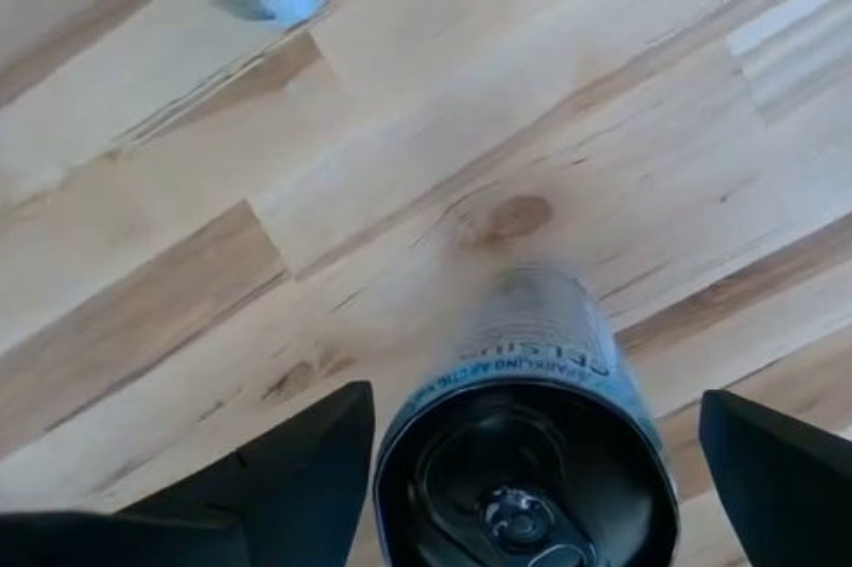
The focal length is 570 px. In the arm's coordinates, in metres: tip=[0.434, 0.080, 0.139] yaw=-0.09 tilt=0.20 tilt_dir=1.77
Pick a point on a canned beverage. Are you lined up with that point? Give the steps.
Canned beverage: at (527, 512)
Going straight down, the gripper lands at: (552, 407)
Offset right in the picture ≈ -0.005 m
Offset up in the picture ≈ -0.013 m
Picture right, in the arm's axes = (cos(yaw), sin(yaw)) = (cos(-0.09), sin(-0.09)) = (0.996, -0.090)
Picture up, in the arm's axes = (-sin(yaw), cos(yaw)) = (0.090, 0.996)
Move = offset right · picture right + offset up · picture up = -0.005 · (0.996, -0.090) + (-0.013) · (0.090, 0.996) = (-0.006, -0.012) m
New position = tip + move = (0.434, 0.080) + (-0.006, -0.012) = (0.428, 0.068) m
Length of the move = √((-0.006)² + (-0.012)²) = 0.013 m
Lined up (within 0.02 m)? 0.013 < 0.02, so yes
